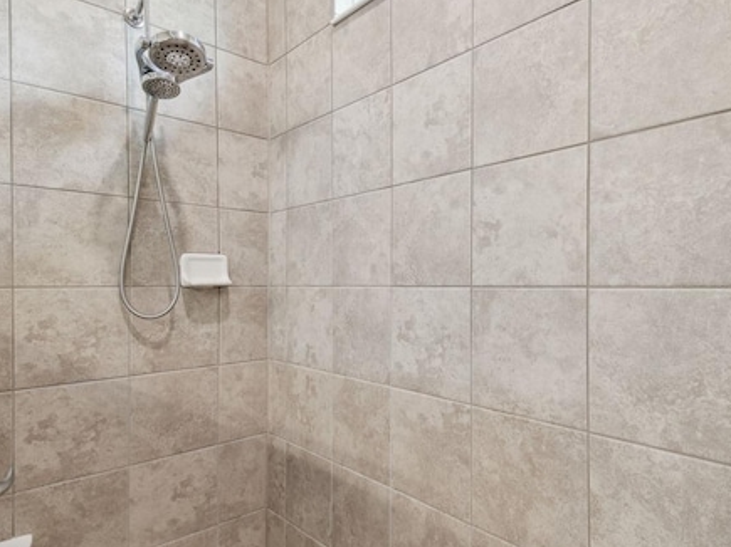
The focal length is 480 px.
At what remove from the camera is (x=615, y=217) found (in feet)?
2.78

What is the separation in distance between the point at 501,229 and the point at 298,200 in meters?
0.86

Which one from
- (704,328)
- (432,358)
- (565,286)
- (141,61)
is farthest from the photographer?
(141,61)

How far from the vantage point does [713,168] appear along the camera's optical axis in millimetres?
731

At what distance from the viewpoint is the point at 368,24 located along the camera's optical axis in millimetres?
1407

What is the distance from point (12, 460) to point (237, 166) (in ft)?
3.67

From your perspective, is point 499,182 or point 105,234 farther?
point 105,234

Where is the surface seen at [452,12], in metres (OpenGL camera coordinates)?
(0.21, 0.63, -1.16)

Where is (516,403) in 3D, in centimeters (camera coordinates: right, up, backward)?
(33, -28, -100)

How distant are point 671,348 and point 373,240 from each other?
2.64ft

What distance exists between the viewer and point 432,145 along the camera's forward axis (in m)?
1.20

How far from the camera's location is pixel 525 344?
0.99 metres

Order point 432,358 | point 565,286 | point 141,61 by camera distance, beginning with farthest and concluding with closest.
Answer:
point 141,61 → point 432,358 → point 565,286

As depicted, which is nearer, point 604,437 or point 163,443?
point 604,437

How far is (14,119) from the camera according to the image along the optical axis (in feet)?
4.56

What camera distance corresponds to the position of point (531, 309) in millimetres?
978

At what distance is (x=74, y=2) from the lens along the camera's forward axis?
1.48m

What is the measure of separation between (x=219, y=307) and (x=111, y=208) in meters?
0.46

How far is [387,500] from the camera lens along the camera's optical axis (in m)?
1.32

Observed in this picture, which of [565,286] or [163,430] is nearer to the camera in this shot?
[565,286]

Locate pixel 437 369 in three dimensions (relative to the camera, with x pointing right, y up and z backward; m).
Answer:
(0.18, -0.24, -1.18)

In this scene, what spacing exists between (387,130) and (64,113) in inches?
37.4

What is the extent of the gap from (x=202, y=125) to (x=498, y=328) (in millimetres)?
1260
